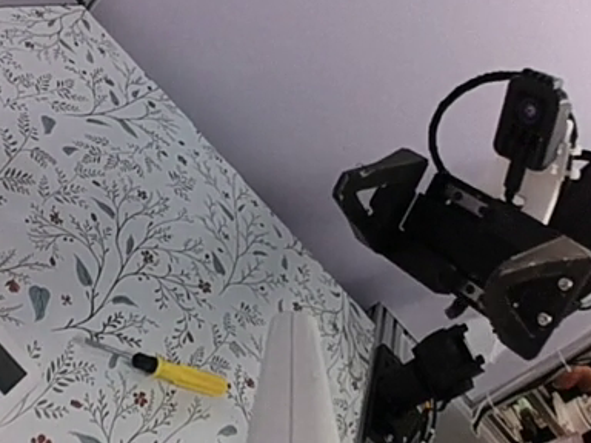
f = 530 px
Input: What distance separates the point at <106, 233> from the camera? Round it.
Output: It's roughly 49 centimetres from the lens.
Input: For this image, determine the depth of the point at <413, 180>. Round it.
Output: Roughly 31 centimetres.
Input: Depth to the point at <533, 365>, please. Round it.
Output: Roughly 86 centimetres.
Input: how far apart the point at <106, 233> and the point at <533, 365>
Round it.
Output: Somewhere around 76 centimetres.
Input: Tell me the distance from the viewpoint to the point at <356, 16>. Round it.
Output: It's about 73 centimetres away.
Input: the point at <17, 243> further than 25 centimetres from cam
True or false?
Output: true
